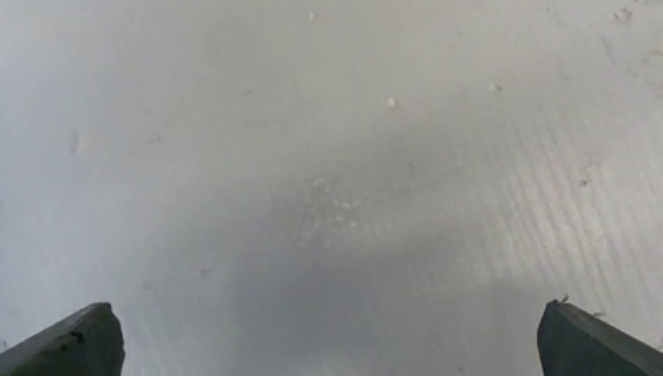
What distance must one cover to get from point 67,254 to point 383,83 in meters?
0.111

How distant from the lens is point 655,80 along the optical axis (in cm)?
20.4

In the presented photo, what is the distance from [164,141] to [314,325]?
0.238 feet

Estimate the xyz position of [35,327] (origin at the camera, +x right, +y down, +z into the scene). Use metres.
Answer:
(-0.092, 0.044, 0.221)

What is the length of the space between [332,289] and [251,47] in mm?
77

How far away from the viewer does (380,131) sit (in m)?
0.213

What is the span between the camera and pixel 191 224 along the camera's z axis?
0.218 meters

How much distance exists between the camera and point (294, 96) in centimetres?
21.8

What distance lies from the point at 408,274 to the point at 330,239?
0.025 meters

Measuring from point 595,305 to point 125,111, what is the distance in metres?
0.152

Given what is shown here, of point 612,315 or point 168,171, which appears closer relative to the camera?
point 612,315

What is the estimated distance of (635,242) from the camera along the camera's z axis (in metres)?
0.200

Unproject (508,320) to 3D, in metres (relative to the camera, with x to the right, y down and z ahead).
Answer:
(0.051, 0.038, 0.203)

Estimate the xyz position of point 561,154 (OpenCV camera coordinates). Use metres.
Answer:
(0.066, -0.009, 0.205)

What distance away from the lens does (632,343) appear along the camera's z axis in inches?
4.59

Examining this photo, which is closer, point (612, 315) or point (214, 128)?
point (612, 315)

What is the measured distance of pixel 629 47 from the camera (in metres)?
0.206

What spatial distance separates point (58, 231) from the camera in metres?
0.223

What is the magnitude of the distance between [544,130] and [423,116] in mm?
35

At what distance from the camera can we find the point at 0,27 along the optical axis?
0.233 m

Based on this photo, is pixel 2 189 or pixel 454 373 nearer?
pixel 454 373
